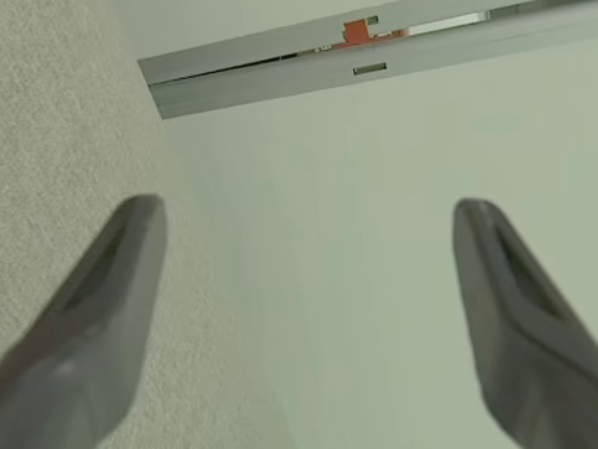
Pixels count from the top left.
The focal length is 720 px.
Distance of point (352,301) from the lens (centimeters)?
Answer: 94.2 cm
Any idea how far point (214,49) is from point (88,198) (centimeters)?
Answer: 45.1 cm
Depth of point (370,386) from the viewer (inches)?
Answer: 41.0 in
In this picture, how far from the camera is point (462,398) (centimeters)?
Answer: 104.0 cm
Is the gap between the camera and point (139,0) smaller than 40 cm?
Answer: no
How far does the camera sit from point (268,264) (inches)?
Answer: 35.9 in
